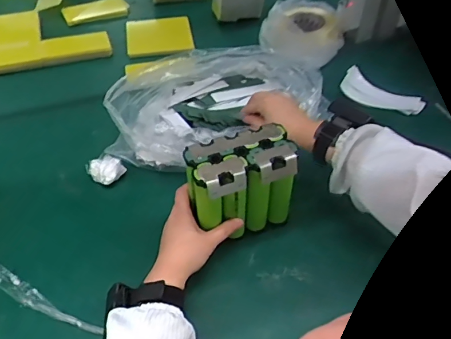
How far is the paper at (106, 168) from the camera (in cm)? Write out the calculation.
Edges: (92, 179), (120, 159)
Actual size ~ 5.5 cm
Size in pixels = sqrt((120 - 92)**2 + (179 - 159)**2) = 34 px
Focal length ~ 440 px
Distance from the camera = focal length * actual size / size in pixels = 440 * 5.5 / 34 = 71.2 cm
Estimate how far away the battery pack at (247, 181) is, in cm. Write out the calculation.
Edges: (239, 132), (239, 237)
Actual size ~ 14.3 cm
Size in pixels = 237 - 132 = 105 px
Distance from the camera = focal length * actual size / size in pixels = 440 * 14.3 / 105 = 59.9 cm
